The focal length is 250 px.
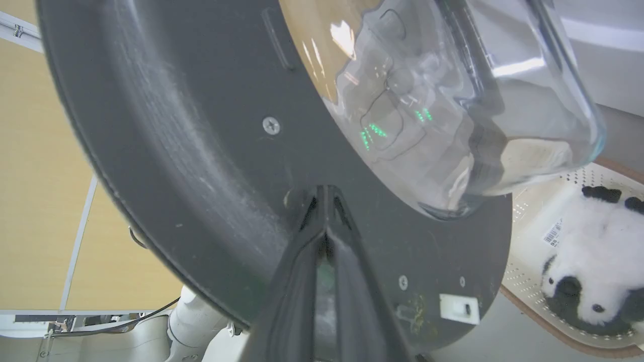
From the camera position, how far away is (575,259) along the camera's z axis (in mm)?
349

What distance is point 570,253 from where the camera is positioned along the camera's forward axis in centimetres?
35.7

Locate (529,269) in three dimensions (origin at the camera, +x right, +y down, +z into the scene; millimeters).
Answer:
(386, 169, 445)

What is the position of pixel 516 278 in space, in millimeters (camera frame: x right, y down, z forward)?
(344, 176, 424)

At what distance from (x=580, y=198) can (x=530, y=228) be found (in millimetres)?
135

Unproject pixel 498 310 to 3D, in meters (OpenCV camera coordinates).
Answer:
(0.370, 0.277, 0.503)

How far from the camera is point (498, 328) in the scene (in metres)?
0.491

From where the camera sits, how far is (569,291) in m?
0.348

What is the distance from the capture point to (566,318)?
1.118 feet

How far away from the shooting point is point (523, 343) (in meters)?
0.450

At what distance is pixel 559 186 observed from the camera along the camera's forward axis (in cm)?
45.3

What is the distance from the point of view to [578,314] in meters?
0.332

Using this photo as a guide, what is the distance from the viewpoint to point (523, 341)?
1.485 feet
